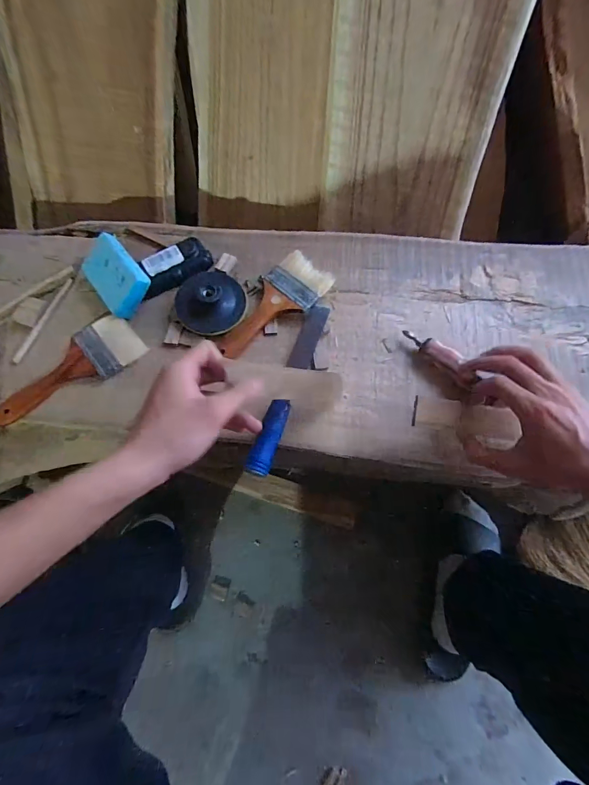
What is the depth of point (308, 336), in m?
0.456
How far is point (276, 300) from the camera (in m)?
0.459
